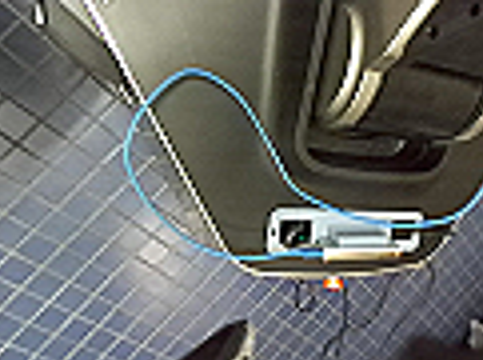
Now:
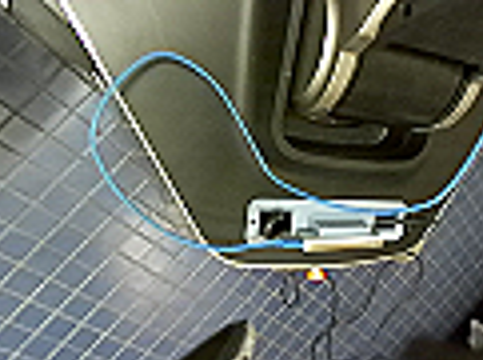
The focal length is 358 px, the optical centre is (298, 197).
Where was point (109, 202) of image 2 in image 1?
[128, 207]
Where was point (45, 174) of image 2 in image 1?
[68, 180]
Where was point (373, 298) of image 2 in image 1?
[385, 304]
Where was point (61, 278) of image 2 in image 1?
[81, 281]
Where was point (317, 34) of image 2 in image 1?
[342, 51]
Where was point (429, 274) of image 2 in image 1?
[440, 281]
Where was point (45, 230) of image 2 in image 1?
[66, 234]
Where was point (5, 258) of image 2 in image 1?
[28, 261]
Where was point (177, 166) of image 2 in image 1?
[202, 175]
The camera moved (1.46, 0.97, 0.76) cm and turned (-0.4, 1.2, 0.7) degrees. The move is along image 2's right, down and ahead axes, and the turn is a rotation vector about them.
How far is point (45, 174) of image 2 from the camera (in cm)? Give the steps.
In image 1: (68, 180)
Lens distortion: small
With the camera's turn undone = (68, 180) rotated by (0.4, -1.2, -0.7) degrees = (57, 180)
Disparity in x = 57 - 45 = 12 px
Pixels from centre = 57 - 298 = -241 px
Depth = (focal length × move right - pixels from centre × move ahead) / disparity = (358 × 1.46 - (-241) × 0.76) / 12 = (522.68 - (-183.16)) / 12 = 705.84 / 12 = 58.8 cm
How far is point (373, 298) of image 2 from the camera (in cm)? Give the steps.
In image 1: (385, 304)
Lens distortion: small
With the camera's turn undone = (385, 304) rotated by (0.4, -1.2, -0.7) degrees = (378, 300)
Disparity in x = 378 - 373 = 5 px, too small to triangulate
Estimated depth ≈ 104.0 cm
